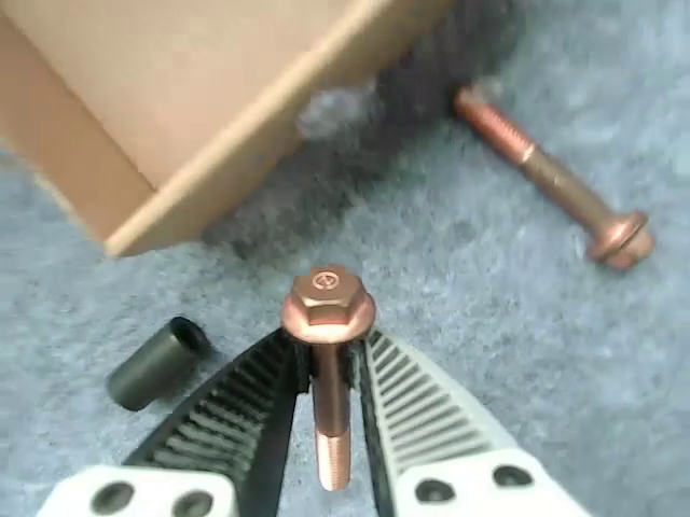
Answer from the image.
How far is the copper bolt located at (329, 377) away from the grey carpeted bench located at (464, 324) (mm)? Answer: 66
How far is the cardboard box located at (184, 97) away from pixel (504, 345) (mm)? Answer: 139
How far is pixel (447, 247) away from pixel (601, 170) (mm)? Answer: 53
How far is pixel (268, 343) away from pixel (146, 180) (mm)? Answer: 89
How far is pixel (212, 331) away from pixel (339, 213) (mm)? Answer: 65
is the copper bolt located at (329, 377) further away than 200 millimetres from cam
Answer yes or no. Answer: no
